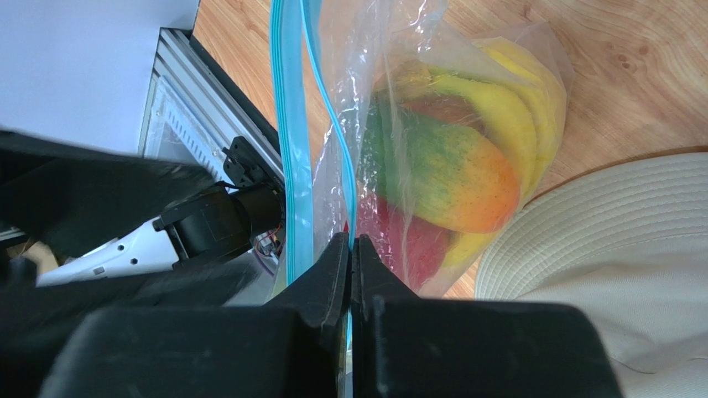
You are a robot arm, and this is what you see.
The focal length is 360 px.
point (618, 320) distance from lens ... 20cm
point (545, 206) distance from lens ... 29cm
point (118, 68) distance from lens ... 54cm
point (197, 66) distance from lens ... 51cm
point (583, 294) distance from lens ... 21cm
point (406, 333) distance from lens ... 3cm
